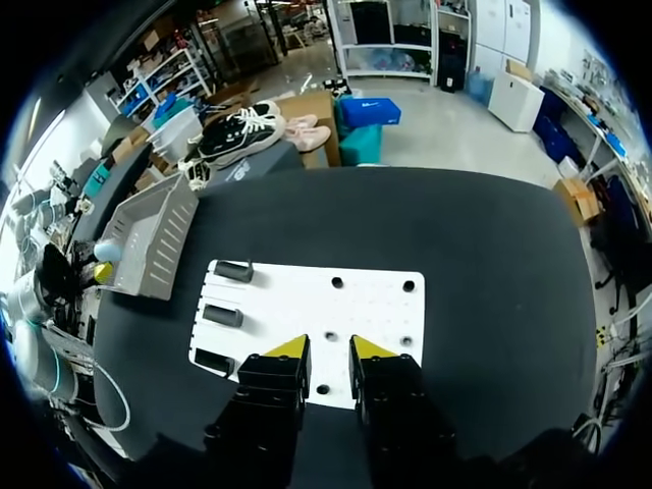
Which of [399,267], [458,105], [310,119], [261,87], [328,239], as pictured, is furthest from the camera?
[261,87]

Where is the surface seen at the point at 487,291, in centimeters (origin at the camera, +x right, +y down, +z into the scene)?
(19.6, 4.5, 21.4)

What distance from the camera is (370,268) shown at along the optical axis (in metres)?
0.26

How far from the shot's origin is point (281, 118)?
23.10 inches

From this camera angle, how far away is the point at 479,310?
0.21 meters

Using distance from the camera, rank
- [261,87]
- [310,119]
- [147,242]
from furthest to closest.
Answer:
[261,87], [310,119], [147,242]

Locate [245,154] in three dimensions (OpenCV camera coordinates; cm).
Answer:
(-27.2, -32.4, 59.2)

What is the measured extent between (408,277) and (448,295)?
2.22 inches

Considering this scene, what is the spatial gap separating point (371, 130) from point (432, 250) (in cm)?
107.2

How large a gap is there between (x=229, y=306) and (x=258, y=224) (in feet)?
0.43

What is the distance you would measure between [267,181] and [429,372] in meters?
0.38

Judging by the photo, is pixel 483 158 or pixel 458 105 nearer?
pixel 483 158

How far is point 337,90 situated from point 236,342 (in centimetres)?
158.8

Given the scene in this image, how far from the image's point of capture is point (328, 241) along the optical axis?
283mm

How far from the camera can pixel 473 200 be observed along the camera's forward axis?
0.27 metres

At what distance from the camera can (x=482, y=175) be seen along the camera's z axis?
28.9 cm

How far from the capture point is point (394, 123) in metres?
1.07

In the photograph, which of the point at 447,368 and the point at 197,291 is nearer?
the point at 447,368

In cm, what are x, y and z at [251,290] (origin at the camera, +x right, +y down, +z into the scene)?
(-10.3, 4.5, 26.3)

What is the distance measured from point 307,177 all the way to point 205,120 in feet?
8.07

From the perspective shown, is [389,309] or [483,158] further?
[483,158]

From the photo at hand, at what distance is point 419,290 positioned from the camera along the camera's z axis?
0.23m

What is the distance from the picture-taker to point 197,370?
0.23 m
